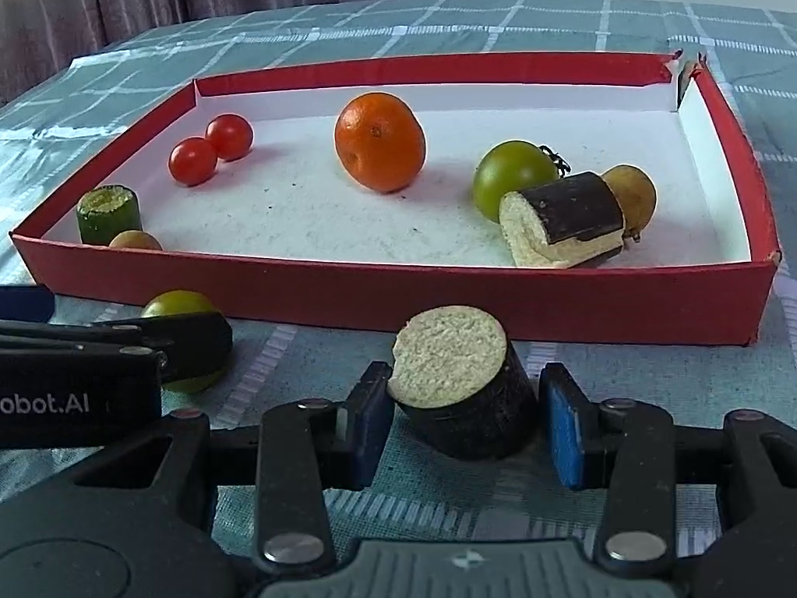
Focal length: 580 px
Sharing only one half of the picture, right or left, which half would mostly show the green cucumber stub? -> left
Should I tell a person facing the camera to turn to their right from the orange mandarin located at (381,141) to find the yellowish round fruit located at (633,194)? -> no
To back away from the green cucumber stub, should the gripper move toward the right or left side of the image? -> right
To widen the gap between the orange mandarin located at (381,141) and the yellowish round fruit located at (633,194), which way in the picture should the orange mandarin located at (381,141) be slid, left or right? -> left
